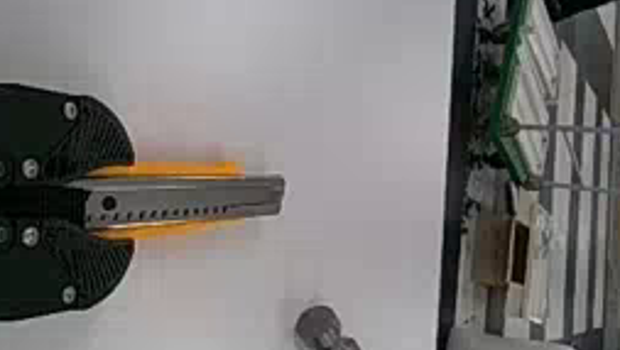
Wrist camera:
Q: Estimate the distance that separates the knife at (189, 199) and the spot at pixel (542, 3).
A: 10.0 feet.
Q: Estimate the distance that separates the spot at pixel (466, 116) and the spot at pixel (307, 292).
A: 7.8 feet.
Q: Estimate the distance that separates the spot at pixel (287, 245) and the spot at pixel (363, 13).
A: 0.6 feet.
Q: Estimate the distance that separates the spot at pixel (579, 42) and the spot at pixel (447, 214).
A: 10.1 feet.
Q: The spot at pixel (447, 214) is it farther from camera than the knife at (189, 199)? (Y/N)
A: Y.
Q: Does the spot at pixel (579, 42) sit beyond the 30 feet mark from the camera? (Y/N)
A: N.
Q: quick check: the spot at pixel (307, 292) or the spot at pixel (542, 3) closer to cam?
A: The spot at pixel (307, 292).
